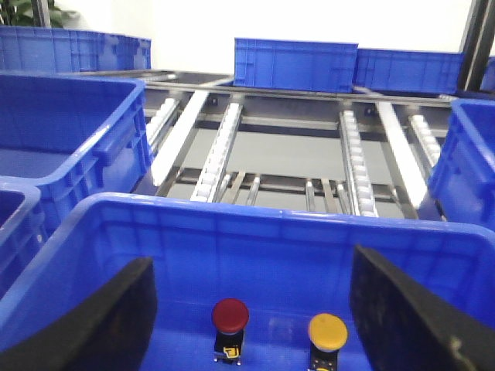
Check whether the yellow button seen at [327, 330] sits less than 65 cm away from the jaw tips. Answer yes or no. Yes.
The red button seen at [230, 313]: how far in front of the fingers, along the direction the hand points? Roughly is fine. About 22 cm along the axis.
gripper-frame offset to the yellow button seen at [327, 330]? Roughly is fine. The gripper should go 8 cm to the right, 20 cm down and 20 cm forward.
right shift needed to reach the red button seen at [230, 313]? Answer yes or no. No.
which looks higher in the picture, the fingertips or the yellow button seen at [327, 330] The fingertips are higher in the picture.
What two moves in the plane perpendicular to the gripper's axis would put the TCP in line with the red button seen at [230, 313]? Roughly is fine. The in-plane displacement from the gripper axis to the red button seen at [230, 313] amounts to 2 cm to the left and 20 cm down.
